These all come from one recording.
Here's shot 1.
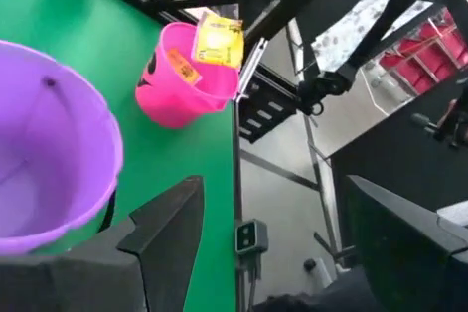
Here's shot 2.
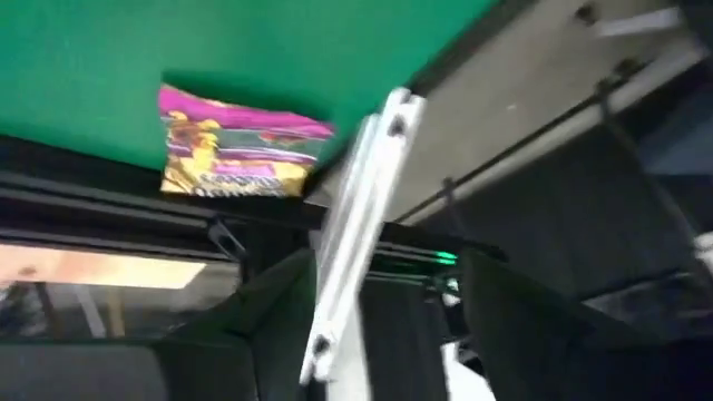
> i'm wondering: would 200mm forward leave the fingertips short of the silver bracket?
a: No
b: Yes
a
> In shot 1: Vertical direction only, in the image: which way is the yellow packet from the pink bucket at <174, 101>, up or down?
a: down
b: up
b
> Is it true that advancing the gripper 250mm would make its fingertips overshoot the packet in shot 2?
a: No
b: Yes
b
